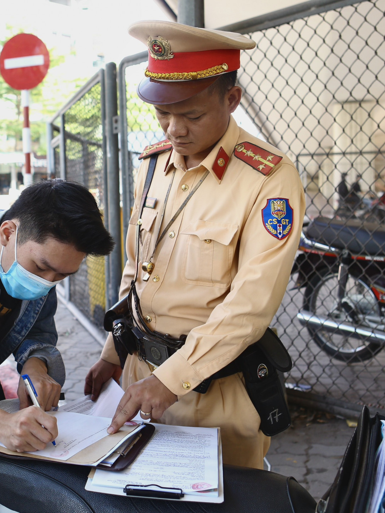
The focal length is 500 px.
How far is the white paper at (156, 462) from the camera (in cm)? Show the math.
Edges: (94, 473), (218, 480)
Physical span ≈ 24.8 cm
Span in the image = sqrt((218 - 94)^2 + (480 - 473)^2) = 124 px
Distance = focal length * physical span / span in the image = 500 * 24.8 / 124 = 100.0 cm
